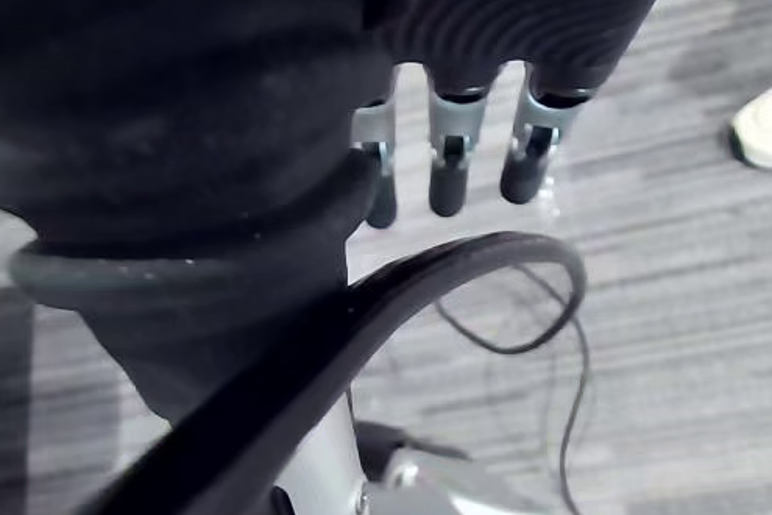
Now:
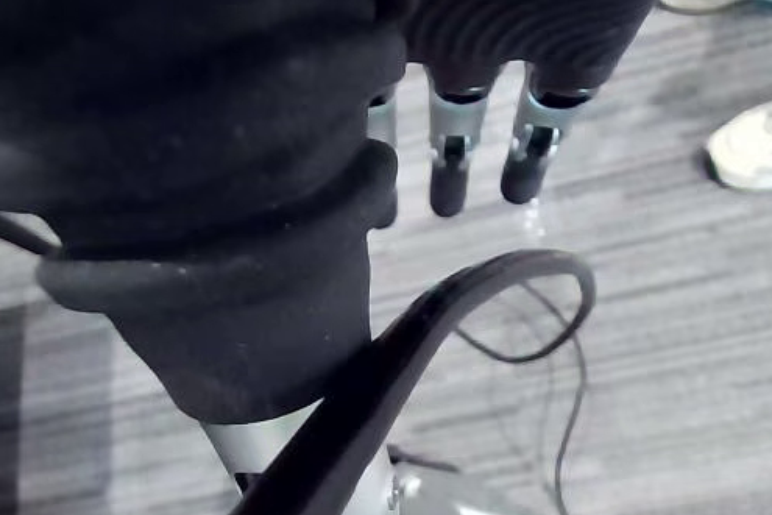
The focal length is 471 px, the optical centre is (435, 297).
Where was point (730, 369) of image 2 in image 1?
[749, 356]
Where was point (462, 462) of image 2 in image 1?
[469, 447]
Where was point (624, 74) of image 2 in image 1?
[647, 47]
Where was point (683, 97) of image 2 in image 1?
[709, 72]
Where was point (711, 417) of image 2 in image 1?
[728, 406]
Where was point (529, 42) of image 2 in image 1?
on the gripper
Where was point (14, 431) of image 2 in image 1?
[25, 405]
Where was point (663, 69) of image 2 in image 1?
[688, 42]
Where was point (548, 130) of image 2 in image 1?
on the gripper
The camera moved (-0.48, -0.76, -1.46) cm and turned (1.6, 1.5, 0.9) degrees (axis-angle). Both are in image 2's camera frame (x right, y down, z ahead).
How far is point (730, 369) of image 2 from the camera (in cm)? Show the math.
Match in image 1: (749, 356)
Lens distortion: small
With the camera's turn undone = (749, 356) rotated by (-1.6, -1.5, -0.9) degrees = (734, 364)
Parallax in y = 364 - 369 = -5 px, too small to triangulate
Depth ≈ 56.5 cm
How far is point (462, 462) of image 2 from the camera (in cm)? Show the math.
Match in image 1: (469, 447)
Lens distortion: small
With the camera's turn undone = (469, 447) rotated by (-1.6, -1.5, -0.9) degrees = (459, 461)
Parallax in x = 459 - 462 = -3 px, too small to triangulate
Depth ≈ 58.3 cm
